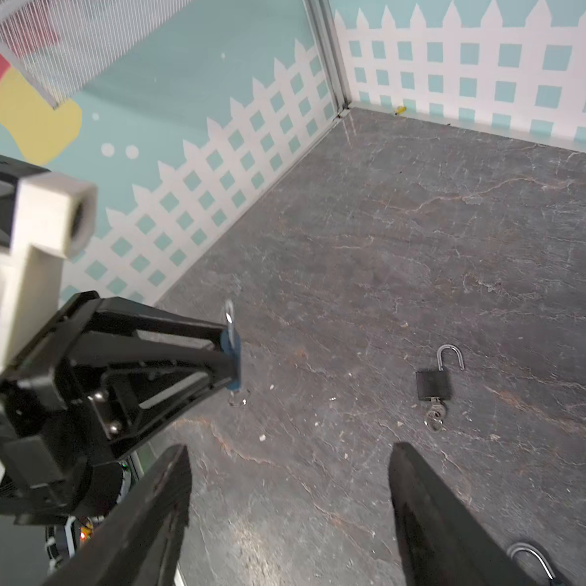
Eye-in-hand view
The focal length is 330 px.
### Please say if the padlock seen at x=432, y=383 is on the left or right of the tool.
Right

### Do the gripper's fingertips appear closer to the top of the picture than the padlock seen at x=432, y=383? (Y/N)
N

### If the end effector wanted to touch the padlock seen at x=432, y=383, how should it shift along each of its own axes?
Right: 159 millimeters; down: 167 millimeters; forward: 209 millimeters

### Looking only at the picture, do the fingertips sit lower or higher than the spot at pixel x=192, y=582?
Higher

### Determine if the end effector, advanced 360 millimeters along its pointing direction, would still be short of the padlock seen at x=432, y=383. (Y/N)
N

